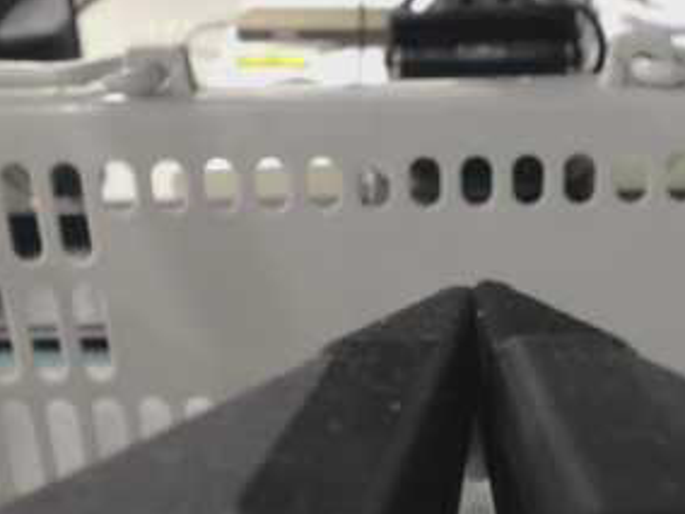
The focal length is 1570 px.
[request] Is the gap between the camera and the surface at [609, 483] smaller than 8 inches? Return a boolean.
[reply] True
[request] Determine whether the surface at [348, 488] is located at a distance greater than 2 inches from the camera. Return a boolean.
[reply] True
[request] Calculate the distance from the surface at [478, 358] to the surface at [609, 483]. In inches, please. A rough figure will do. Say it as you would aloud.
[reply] Two inches.
